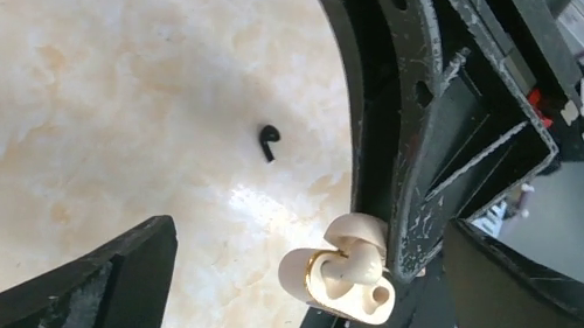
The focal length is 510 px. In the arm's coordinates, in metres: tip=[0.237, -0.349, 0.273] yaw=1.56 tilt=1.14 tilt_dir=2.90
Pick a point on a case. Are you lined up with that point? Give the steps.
Case: pixel (341, 278)
Going straight down, the gripper lands at: (145, 259)
Gap right in the picture ≈ 0.039 m
Gap up in the picture ≈ -0.013 m
Picture right, in the arm's axes = (cos(yaw), sin(yaw)) = (cos(1.56), sin(1.56)) = (0.011, 1.000)
Picture up, in the arm's axes = (-sin(yaw), cos(yaw)) = (-1.000, 0.011)
Move = gap right * picture right + gap up * picture up = 0.039 * (0.011, 1.000) + (-0.013) * (-1.000, 0.011) = (0.013, 0.039) m
Target = tip + move = (0.237, -0.349) + (0.013, 0.039) = (0.250, -0.310) m
Distance to move = sqrt(0.013^2 + 0.039^2) = 0.041 m
Lined up (within 0.02 m)? 0.041 >= 0.02, so no
